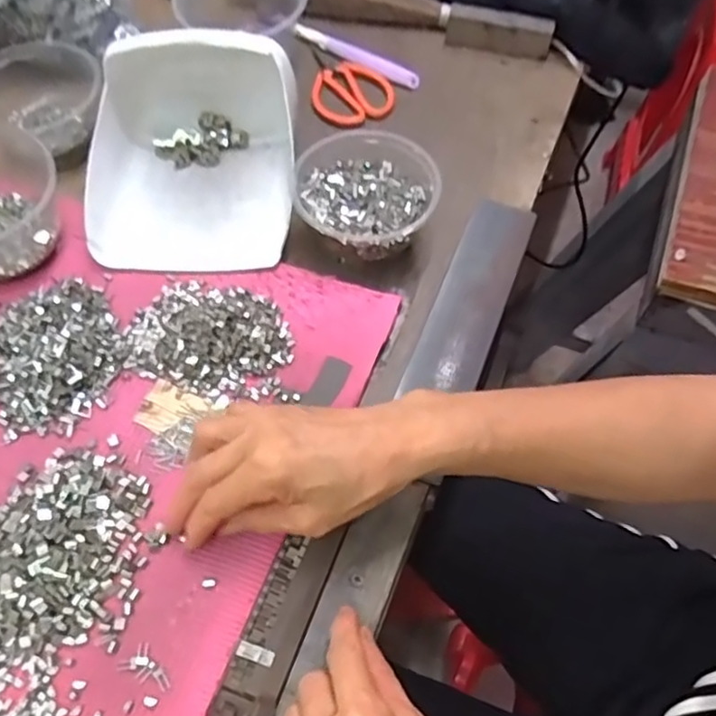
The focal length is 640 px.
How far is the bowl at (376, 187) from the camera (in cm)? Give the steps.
Edges: (294, 192), (441, 192)
Real size ≈ 11.1 cm
Size in pixels = 441 − 294 = 147 px
Depth = focal length × real size / size in pixels = 640 × 11.1 / 147 = 48.3 cm
